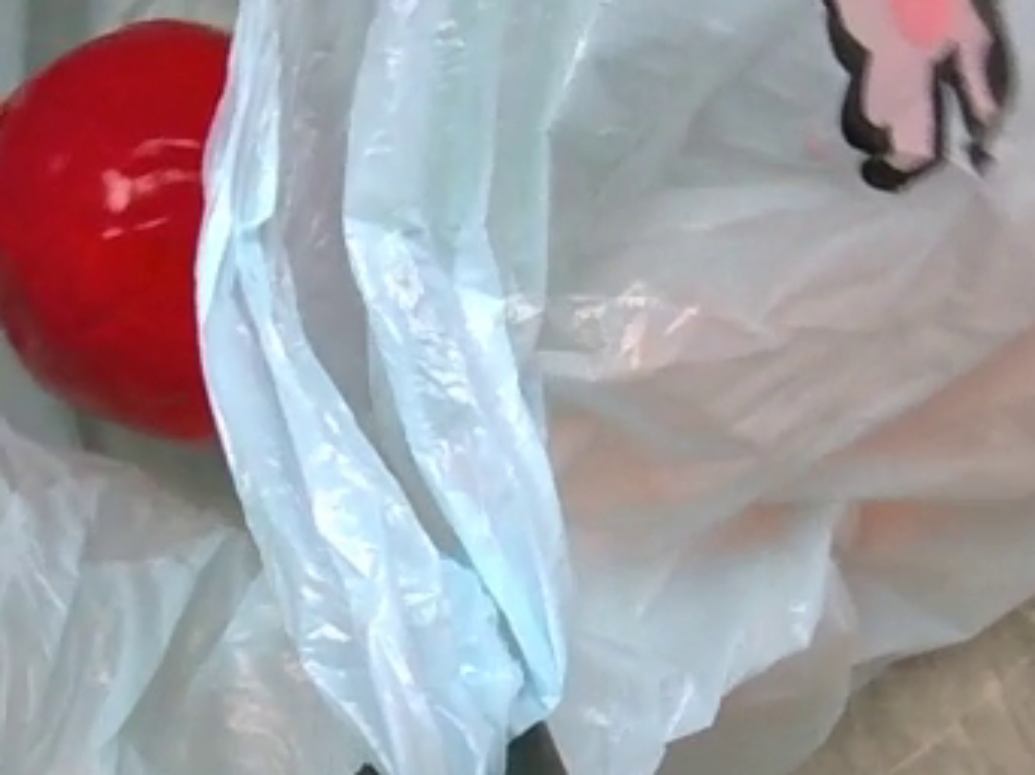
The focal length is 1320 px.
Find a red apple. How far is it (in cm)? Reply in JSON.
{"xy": [89, 201], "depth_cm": 22.6}
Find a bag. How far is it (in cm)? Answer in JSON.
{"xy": [755, 280], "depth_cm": 17.1}
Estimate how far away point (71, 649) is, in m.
0.265
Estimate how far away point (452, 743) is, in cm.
10.7
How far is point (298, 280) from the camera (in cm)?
11.9
